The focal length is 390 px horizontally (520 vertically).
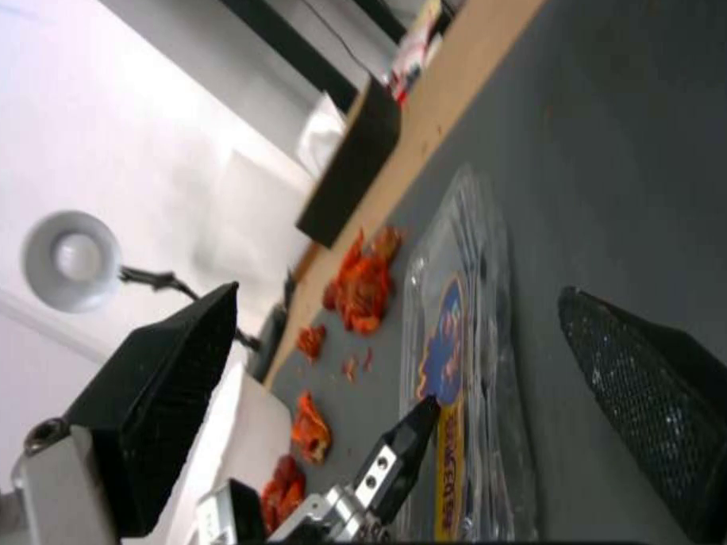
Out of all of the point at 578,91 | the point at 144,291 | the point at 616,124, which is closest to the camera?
the point at 616,124

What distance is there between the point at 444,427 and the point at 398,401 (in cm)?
9.7

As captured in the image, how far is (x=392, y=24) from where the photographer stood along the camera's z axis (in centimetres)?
124.8

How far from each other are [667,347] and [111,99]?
91.9cm

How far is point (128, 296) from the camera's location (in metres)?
1.064

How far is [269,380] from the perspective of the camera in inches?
30.65

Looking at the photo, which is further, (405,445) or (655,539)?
(405,445)

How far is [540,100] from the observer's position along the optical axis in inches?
12.66

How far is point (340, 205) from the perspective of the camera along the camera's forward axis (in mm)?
698

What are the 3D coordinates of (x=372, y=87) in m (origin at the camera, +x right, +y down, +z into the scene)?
(0.015, -0.228, 0.635)

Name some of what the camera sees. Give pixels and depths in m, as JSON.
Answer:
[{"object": "container", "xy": [467, 324], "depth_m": 0.257}]

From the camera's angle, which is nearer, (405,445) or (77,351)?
(405,445)

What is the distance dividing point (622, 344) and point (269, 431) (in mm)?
480

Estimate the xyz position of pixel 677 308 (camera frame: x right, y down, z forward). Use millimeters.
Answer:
(138, 12, 168)

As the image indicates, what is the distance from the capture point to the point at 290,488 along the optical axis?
431mm

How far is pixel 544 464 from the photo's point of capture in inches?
7.70

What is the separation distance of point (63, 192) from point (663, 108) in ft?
3.619

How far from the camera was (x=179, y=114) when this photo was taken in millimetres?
760
